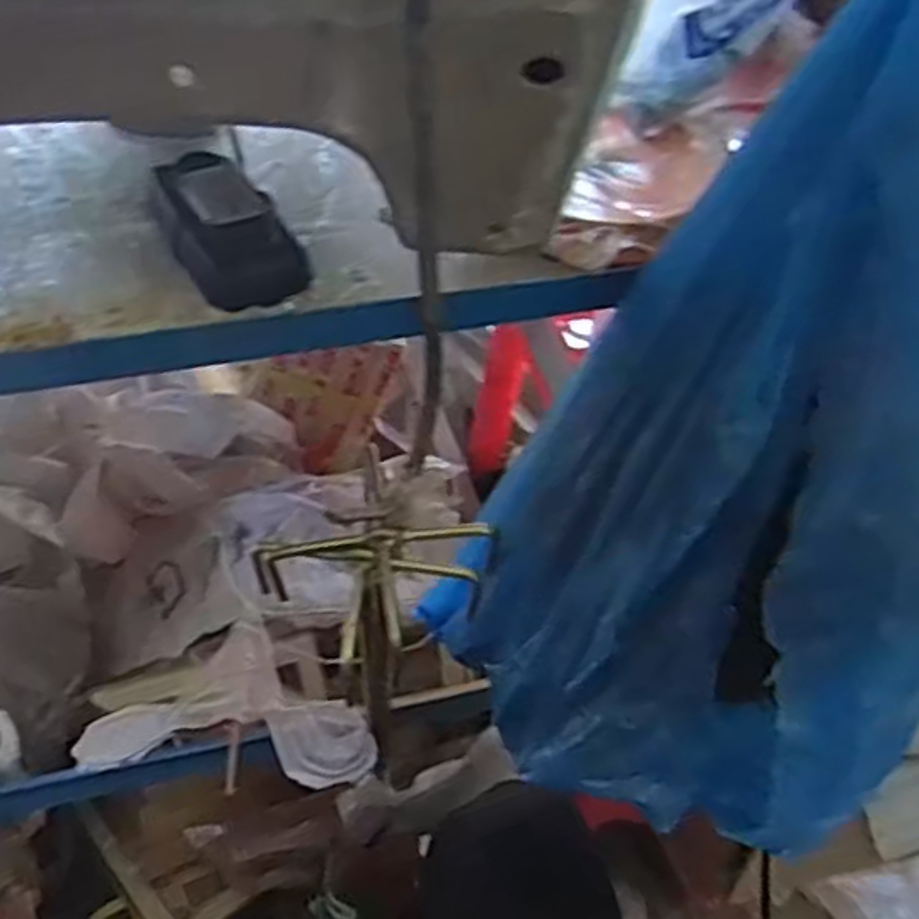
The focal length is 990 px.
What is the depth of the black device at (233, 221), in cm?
46.3
